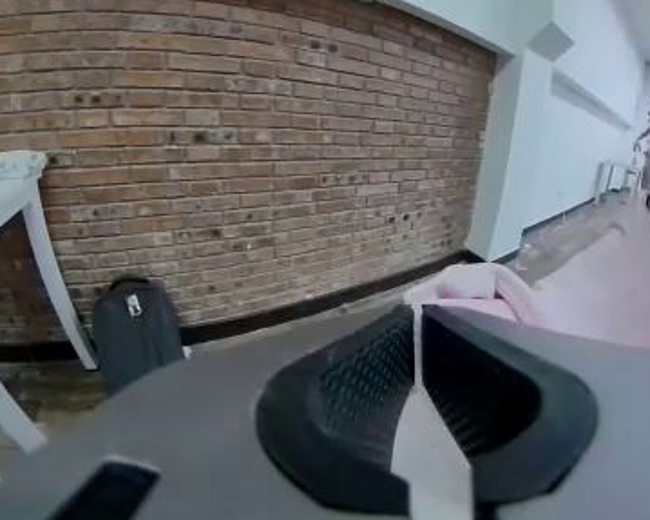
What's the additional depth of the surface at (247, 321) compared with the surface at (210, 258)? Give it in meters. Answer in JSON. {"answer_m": 0.195}
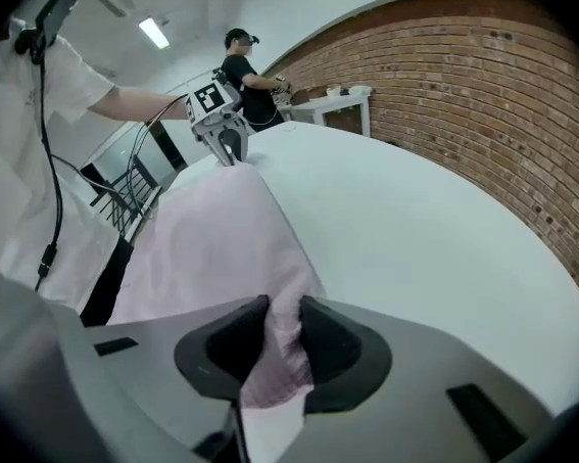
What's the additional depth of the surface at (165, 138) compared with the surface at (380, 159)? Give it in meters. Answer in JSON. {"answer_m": 3.172}
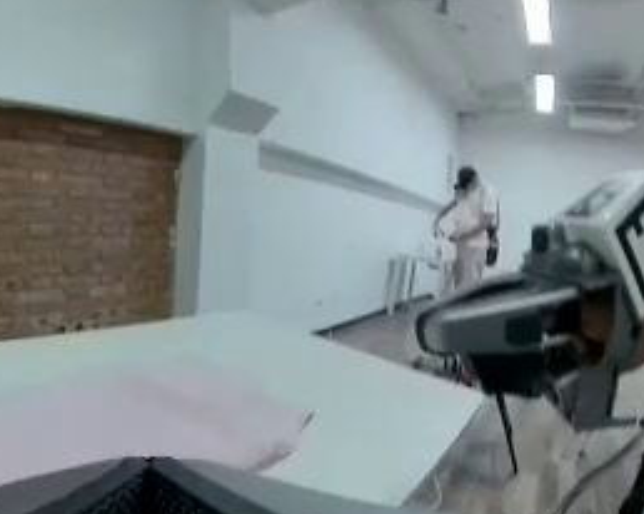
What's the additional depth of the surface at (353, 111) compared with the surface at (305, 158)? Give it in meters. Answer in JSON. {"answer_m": 0.529}
